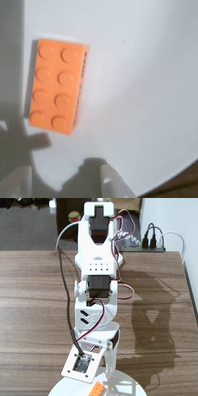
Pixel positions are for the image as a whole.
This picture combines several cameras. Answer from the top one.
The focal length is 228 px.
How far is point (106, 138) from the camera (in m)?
0.095
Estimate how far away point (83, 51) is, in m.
0.093
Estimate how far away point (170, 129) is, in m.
0.089
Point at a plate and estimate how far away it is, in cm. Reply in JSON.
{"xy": [195, 17], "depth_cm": 9.1}
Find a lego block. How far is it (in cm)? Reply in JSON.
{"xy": [58, 85], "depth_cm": 9.3}
